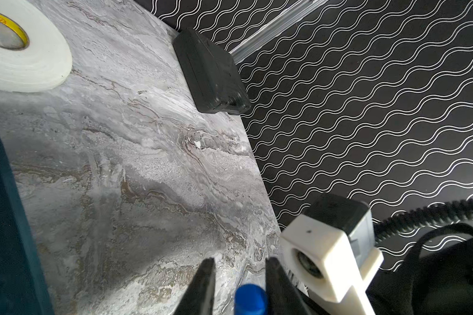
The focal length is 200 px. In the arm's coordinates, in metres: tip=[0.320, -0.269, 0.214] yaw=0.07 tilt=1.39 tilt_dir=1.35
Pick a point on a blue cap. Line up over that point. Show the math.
Blue cap: at (251, 307)
Spot straight below the gripper: (46, 312)
Error right in the image ≈ -0.008 m, after correcting for the viewing angle (in raw pixels, the point is right of the landing spot)
Error up in the image ≈ -0.015 m, after correcting for the viewing angle (in raw pixels, the point is above the landing spot)
Image right, in the arm's axes = (cos(yaw), sin(yaw)) = (cos(0.07), sin(0.07)) = (0.998, 0.070)
Image up, in the arm's axes = (-sin(yaw), cos(yaw)) = (-0.070, 0.998)
Move = error right × image right + error up × image up = -0.008 × (0.998, 0.070) + (-0.015) × (-0.070, 0.998) = (-0.007, -0.016) m
Goal = tip + move = (0.320, -0.269) + (-0.007, -0.016) = (0.313, -0.285) m
Length of the move = √((-0.007)² + (-0.016)²) = 0.017 m
Already lined up (within 0.02 m)? 0.017 < 0.02, so yes
